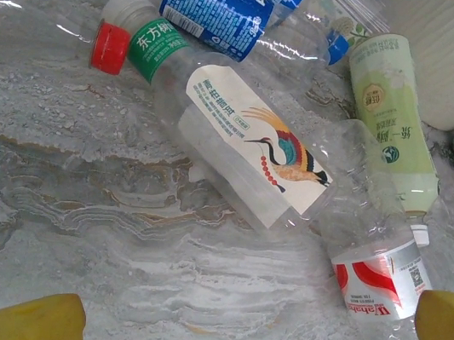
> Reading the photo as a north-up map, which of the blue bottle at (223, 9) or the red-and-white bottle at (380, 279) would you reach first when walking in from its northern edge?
the blue bottle
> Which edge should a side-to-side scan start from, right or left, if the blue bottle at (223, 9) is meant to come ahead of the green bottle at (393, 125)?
left
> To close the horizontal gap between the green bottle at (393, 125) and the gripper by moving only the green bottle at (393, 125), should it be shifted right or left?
left
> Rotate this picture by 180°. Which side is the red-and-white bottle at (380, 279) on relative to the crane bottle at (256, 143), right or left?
left
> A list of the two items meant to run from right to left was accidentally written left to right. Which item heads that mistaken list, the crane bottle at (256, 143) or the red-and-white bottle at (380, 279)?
the crane bottle
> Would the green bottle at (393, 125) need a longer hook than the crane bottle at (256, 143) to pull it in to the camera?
yes
